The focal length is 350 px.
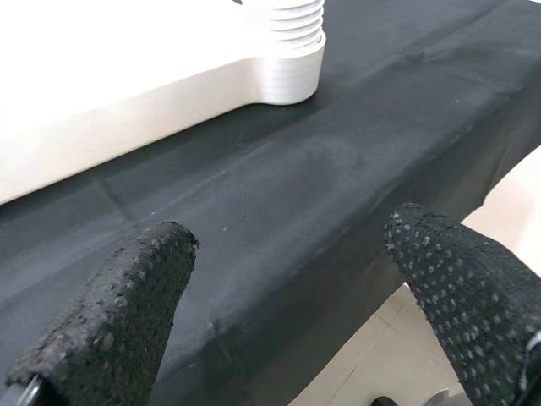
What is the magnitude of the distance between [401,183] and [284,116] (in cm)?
9.6

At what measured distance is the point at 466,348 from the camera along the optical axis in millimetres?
71

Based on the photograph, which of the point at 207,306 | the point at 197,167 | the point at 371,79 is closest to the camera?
the point at 207,306

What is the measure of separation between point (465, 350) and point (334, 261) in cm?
11.7

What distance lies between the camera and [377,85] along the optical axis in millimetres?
271

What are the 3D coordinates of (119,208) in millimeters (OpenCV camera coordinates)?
(-89, 4, 198)

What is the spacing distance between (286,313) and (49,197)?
0.156 meters

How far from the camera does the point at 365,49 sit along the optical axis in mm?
310

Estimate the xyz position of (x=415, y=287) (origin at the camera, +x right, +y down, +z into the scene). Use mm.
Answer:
(37, 22, 88)

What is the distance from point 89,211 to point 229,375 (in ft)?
0.395

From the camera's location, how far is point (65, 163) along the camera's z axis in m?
0.205

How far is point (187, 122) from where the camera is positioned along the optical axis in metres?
0.234

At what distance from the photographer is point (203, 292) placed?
0.534 feet

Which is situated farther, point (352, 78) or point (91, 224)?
point (352, 78)

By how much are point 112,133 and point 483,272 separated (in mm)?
208

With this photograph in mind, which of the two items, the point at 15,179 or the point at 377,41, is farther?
the point at 377,41

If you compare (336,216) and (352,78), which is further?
(352,78)

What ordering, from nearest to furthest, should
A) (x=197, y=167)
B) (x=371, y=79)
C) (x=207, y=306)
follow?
(x=207, y=306) < (x=197, y=167) < (x=371, y=79)

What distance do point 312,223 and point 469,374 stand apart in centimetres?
12.3

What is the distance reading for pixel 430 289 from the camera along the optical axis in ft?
0.268

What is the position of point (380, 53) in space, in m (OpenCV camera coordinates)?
(0.095, -0.131, 0.304)

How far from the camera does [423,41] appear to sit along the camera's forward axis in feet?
1.038

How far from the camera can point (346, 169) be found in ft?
0.701
